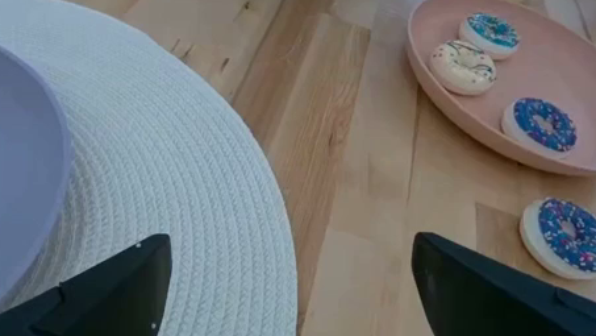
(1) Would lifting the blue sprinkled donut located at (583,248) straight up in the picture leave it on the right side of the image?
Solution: yes
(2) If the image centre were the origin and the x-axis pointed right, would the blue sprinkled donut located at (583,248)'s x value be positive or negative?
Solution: positive
